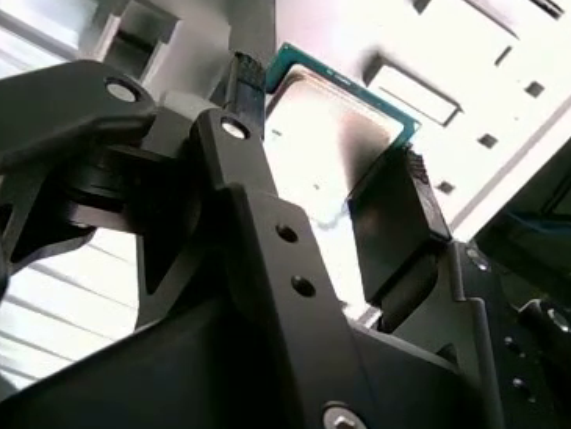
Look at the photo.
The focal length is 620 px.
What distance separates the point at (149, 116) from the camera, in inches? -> 4.3 inches
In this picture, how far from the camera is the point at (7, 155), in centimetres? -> 8.2 centimetres
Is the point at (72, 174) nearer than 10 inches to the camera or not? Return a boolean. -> true
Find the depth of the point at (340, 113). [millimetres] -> 148 millimetres
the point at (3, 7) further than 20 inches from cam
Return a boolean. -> false
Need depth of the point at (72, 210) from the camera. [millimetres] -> 106 millimetres
